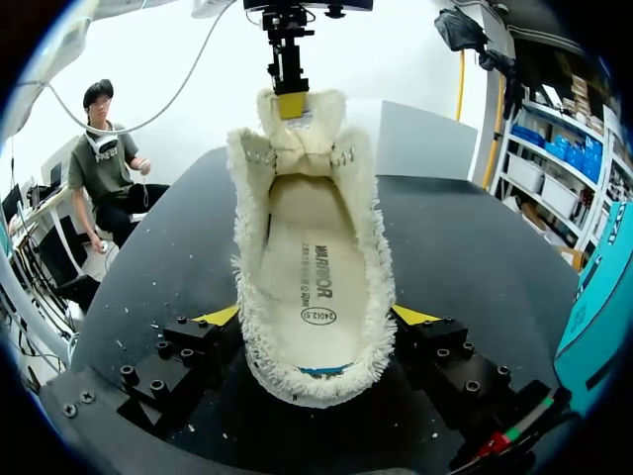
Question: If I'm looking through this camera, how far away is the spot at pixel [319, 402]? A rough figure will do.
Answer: Its depth is about 6 centimetres.

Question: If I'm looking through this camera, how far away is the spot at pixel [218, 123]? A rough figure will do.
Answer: Its depth is about 122 centimetres.

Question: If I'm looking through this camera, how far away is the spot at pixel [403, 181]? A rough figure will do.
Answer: Its depth is about 35 centimetres.

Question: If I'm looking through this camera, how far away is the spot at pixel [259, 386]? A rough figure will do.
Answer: Its depth is about 9 centimetres.

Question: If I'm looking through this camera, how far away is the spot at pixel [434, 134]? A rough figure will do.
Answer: Its depth is about 34 centimetres.

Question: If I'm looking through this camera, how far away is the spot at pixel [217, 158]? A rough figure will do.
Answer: Its depth is about 46 centimetres.

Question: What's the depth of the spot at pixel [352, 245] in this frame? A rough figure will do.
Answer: 14 centimetres from the camera.

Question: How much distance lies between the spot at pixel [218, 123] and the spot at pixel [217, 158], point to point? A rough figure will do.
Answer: About 108 centimetres apart.

